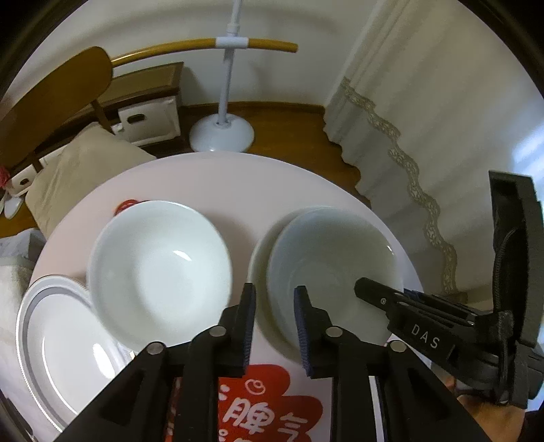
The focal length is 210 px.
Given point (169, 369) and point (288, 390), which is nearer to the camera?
point (169, 369)

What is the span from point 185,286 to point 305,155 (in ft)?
4.347

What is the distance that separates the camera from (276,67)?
109.4 cm

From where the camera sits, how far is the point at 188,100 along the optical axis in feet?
3.940

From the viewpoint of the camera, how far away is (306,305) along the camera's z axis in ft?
0.315

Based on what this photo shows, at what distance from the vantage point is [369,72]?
84.7cm

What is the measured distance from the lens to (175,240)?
202 mm

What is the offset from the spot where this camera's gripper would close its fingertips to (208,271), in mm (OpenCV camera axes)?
(-63, 3, 71)

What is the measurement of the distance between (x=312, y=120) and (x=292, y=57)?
58.2cm

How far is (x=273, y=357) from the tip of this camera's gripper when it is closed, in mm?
182

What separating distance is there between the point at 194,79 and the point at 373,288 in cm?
151.6

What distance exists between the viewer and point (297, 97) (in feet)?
4.602

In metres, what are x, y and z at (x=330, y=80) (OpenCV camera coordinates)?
(0.442, -1.167, 1.239)

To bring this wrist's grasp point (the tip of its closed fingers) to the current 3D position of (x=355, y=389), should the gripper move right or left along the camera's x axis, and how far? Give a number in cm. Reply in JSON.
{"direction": "right", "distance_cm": 2.4}

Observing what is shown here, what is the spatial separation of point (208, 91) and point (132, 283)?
148.4cm

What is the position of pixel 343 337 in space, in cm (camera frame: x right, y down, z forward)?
(2.8, 4.0, 7.1)

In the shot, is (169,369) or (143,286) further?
(143,286)

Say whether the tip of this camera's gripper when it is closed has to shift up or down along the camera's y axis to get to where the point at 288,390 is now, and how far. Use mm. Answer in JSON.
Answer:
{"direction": "down", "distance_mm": 189}

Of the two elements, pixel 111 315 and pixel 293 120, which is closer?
pixel 111 315

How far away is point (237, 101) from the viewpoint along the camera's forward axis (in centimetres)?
132.8

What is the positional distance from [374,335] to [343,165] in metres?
1.461

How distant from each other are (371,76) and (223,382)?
1.412 metres

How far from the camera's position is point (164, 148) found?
3.556ft

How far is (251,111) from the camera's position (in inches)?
54.55

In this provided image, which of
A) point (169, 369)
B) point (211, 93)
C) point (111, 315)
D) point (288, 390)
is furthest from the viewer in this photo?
point (211, 93)

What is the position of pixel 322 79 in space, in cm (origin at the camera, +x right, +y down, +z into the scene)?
(38.0, -115.9, 123.0)

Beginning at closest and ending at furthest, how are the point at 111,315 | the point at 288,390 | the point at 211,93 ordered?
the point at 111,315 < the point at 288,390 < the point at 211,93
